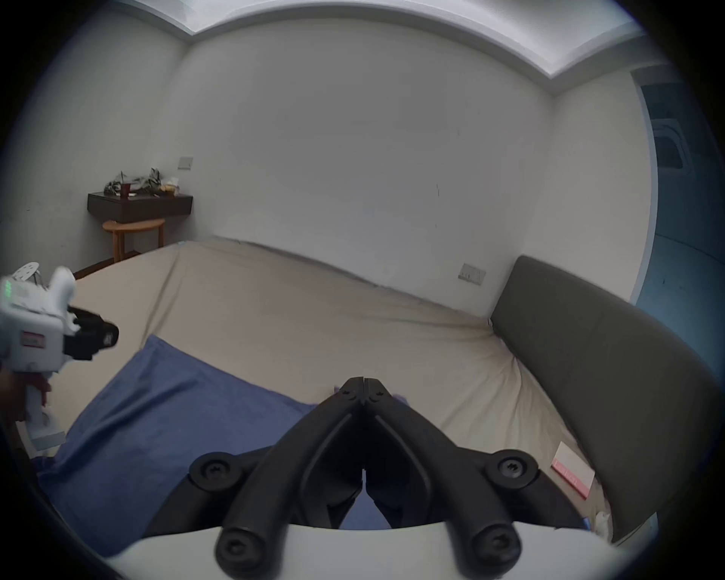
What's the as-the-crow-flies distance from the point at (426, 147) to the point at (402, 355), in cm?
110.6cm
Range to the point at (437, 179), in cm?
107.5cm
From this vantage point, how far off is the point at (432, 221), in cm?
115.9cm
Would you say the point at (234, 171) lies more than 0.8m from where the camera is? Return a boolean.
True
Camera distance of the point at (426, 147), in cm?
101.3cm
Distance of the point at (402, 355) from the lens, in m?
0.683m
